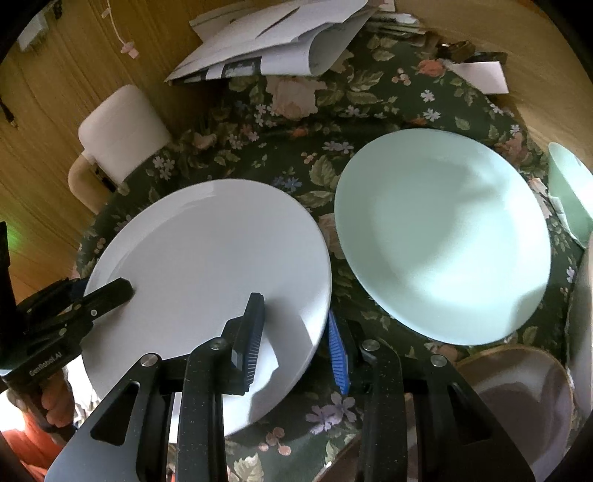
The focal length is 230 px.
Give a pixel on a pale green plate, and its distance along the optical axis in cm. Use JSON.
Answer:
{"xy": [441, 237], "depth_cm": 13.5}

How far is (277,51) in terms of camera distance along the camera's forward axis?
0.10m

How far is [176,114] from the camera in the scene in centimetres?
22.4

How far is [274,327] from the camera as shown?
0.11 metres

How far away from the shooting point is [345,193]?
157mm

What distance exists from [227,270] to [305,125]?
0.17 meters

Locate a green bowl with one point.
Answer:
(571, 193)

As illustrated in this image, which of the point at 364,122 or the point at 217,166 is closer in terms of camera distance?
the point at 364,122

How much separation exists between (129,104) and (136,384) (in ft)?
0.70

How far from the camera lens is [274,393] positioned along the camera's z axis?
85mm

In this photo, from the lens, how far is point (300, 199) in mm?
181

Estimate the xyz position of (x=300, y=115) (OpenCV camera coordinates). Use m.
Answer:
(0.009, -0.127, 0.199)

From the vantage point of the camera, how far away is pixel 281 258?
13.0 centimetres

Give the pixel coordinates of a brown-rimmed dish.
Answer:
[519, 400]

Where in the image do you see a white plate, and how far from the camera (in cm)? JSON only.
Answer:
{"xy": [208, 267], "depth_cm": 14.9}

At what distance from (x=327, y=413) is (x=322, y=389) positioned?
0.01 meters

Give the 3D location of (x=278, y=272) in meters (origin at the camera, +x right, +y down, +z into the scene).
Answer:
(-0.007, 0.015, 0.128)

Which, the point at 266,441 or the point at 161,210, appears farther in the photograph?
the point at 161,210

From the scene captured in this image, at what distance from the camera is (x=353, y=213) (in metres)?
0.15

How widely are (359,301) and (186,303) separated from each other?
0.11 m

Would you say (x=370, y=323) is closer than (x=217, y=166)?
Yes
